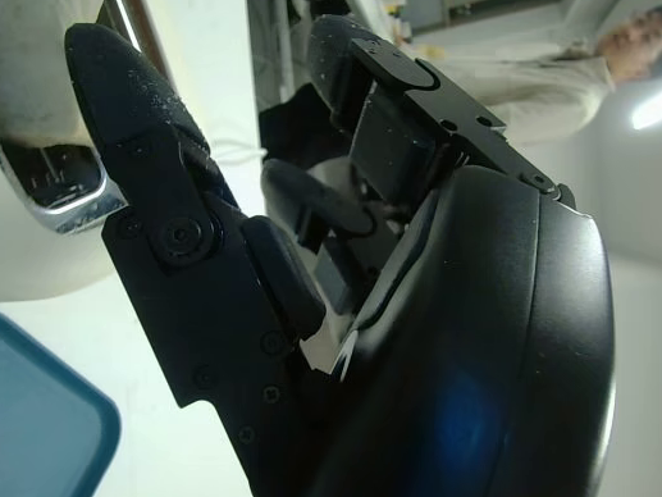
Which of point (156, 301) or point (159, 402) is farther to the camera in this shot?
point (159, 402)

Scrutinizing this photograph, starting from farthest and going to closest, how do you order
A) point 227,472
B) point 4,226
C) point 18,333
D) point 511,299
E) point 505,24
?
point 505,24
point 227,472
point 18,333
point 4,226
point 511,299

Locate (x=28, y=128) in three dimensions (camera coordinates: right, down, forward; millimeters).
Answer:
(-93, -37, 119)

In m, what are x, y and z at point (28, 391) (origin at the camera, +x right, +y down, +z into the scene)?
(-0.203, 0.096, 0.258)

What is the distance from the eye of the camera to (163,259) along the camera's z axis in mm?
71

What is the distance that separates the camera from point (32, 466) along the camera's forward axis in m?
0.255

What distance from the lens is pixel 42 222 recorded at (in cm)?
11.9

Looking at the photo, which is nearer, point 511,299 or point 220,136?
point 511,299

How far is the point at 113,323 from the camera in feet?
1.093

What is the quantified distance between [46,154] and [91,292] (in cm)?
21.9

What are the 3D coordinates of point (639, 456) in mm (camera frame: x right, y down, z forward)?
(2214, 1493, 2652)

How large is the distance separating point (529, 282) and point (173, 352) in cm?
6.2

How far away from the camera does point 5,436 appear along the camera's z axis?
0.243 metres

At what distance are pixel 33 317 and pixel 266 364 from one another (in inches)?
11.14

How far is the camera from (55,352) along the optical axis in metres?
0.283

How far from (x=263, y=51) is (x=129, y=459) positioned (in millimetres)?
2221

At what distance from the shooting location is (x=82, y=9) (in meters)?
0.111

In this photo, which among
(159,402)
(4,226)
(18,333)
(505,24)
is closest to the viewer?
(4,226)

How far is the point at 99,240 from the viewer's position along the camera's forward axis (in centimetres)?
13.4

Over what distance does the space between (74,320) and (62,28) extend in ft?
0.840

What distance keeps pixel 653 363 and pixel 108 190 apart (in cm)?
365.1

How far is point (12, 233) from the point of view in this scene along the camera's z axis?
0.363 feet

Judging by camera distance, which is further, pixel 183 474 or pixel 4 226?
pixel 183 474
